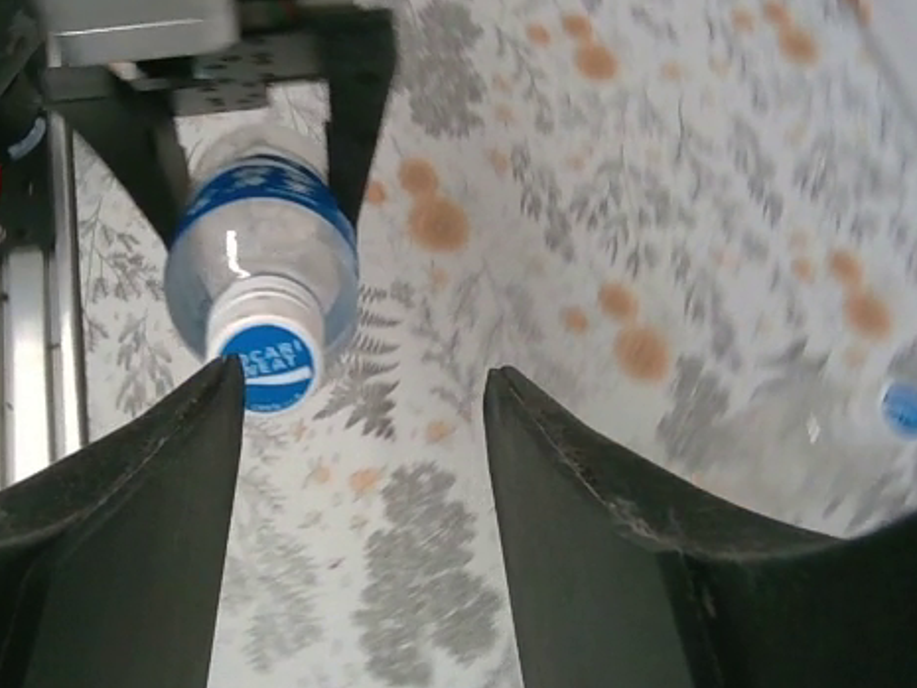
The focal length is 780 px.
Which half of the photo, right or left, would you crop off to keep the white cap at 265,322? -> right
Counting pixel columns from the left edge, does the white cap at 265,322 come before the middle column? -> yes
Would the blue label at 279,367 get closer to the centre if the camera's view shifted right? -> no
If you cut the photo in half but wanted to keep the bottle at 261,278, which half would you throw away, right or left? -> right
